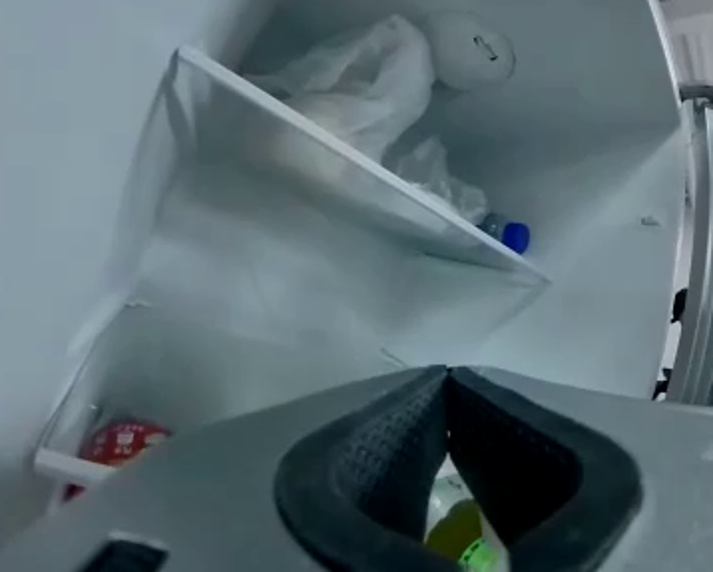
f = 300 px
Point to a plastic bag, then give the depth in centimetres. Answer in JSON. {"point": [351, 90], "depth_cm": 27.6}
